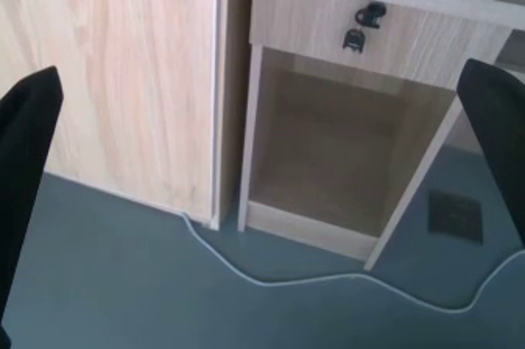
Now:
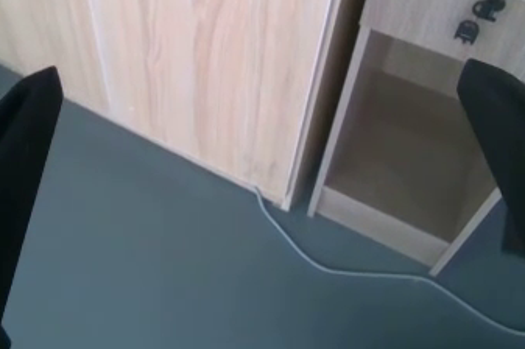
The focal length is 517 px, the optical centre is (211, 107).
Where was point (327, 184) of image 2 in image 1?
[252, 199]
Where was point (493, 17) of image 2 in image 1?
[376, 24]
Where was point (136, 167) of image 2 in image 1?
[54, 209]
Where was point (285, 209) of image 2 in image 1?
[215, 228]
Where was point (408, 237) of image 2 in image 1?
[338, 238]
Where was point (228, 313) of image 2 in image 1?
out of view
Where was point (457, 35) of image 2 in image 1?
[345, 44]
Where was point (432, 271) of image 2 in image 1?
[366, 266]
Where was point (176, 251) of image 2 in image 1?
[107, 293]
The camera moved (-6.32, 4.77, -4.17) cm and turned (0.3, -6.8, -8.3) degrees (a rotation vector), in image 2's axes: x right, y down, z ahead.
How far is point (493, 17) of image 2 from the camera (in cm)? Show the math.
Match in image 1: (376, 24)
Lens distortion: small
With the camera's turn undone = (376, 24) rotated by (-0.3, 6.8, 8.3) degrees = (457, 53)
Parallax in x = 457 - 493 = -36 px
Pixels from centre = 457 - 211 = 246 px
Depth = (focal length * move right - pixels from centre * move ahead) / parallax = (517 * (-6.32) - 246 * (-4.17)) / (-36) = (-3267.44 - (-1025.82)) / (-36) = -2241.62 / (-36) = 62.3 cm
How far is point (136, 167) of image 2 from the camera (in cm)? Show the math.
Match in image 1: (54, 209)
Lens distortion: small
With the camera's turn undone = (54, 209) rotated by (-0.3, 6.8, 8.3) degrees = (106, 190)
Parallax in x = 106 - 136 = -30 px
Pixels from centre = 106 - 211 = -105 px
Depth = (focal length * move right - pixels from centre * move ahead) / parallax = (517 * (-6.32) - (-105) * (-4.17)) / (-30) = (-3267.44 - 437.85) / (-30) = -3705.29 / (-30) = 123.5 cm
